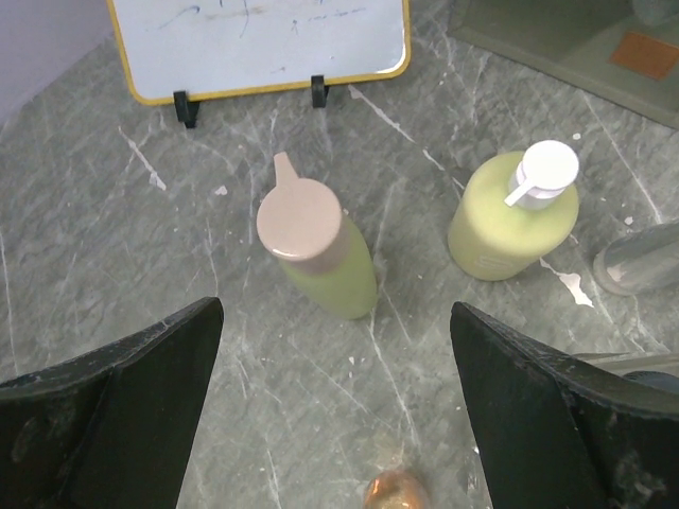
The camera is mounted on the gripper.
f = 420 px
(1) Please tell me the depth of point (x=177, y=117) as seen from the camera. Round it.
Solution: 44 cm
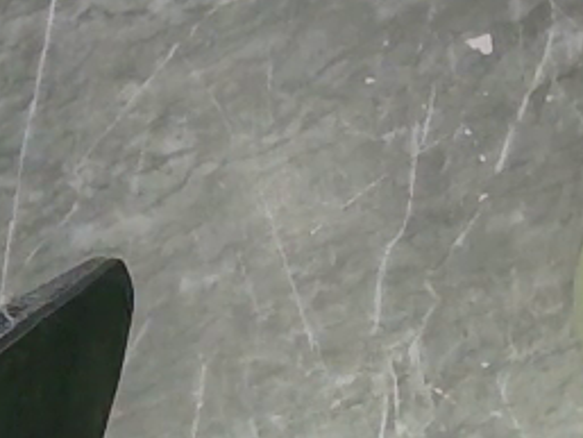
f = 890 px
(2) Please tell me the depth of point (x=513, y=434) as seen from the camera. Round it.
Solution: 43 cm
